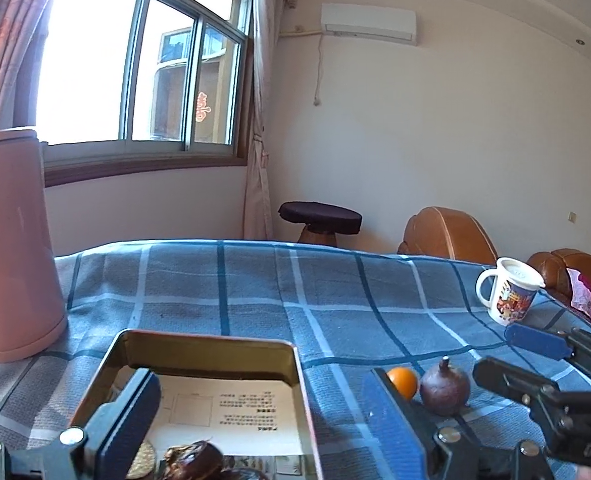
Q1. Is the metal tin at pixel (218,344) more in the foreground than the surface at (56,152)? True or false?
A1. True.

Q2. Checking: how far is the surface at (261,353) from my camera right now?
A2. 24.0cm.

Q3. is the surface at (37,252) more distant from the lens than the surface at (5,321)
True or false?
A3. True.

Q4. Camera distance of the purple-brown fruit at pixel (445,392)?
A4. 22.1cm.

